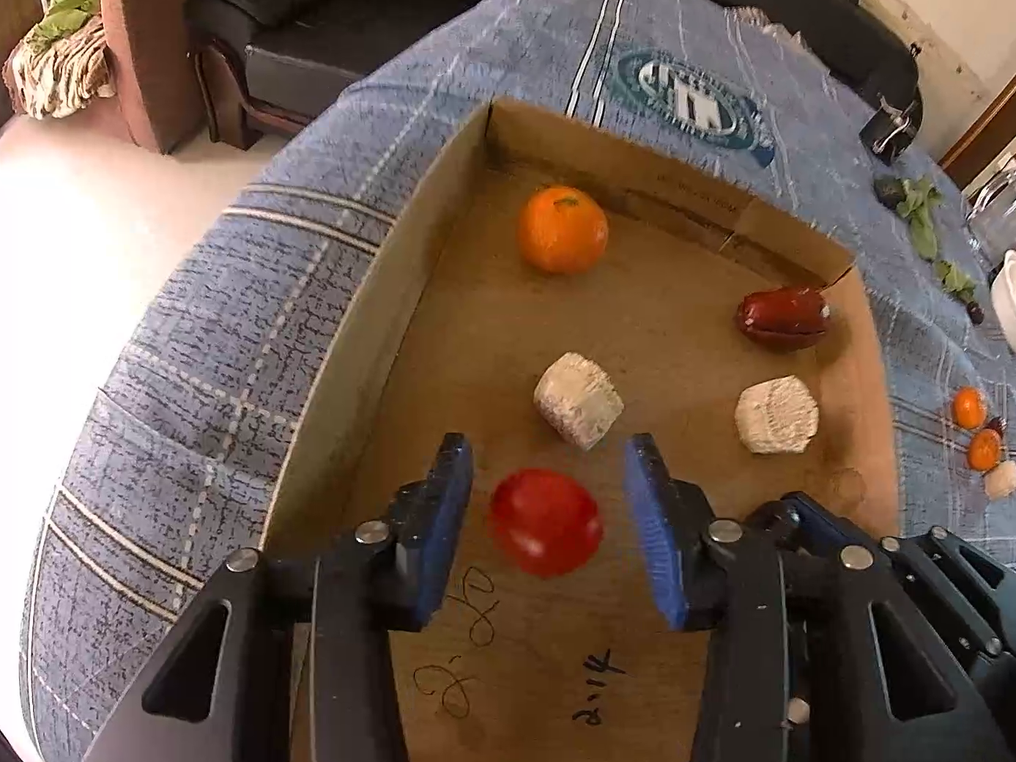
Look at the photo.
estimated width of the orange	3.4 cm.
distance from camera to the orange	15.9 cm.
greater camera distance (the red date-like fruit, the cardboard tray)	The red date-like fruit.
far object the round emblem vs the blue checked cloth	The round emblem.
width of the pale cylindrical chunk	2.6 cm.
